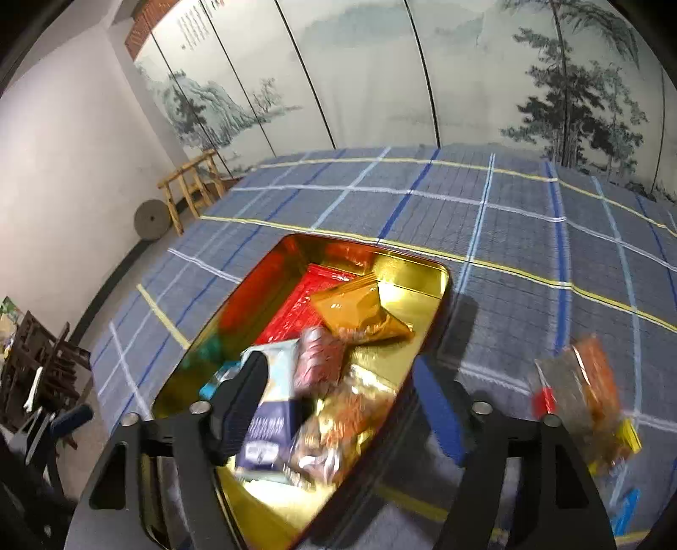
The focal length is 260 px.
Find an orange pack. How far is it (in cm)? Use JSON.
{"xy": [360, 311], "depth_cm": 19.7}
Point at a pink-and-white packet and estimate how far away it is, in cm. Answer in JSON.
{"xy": [315, 360], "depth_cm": 18.4}
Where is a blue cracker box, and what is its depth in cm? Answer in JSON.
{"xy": [271, 418], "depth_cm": 17.2}
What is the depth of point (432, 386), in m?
0.087
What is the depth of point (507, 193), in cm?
28.7
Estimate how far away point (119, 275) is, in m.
2.183
